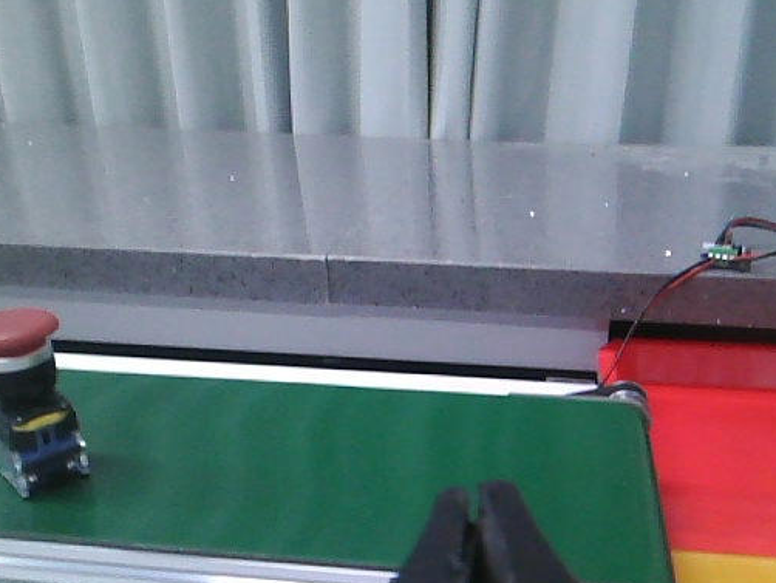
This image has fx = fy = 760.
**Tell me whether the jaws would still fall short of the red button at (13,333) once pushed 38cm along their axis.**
No.

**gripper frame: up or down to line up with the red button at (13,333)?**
Down.

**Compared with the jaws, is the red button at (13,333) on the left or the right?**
Left.

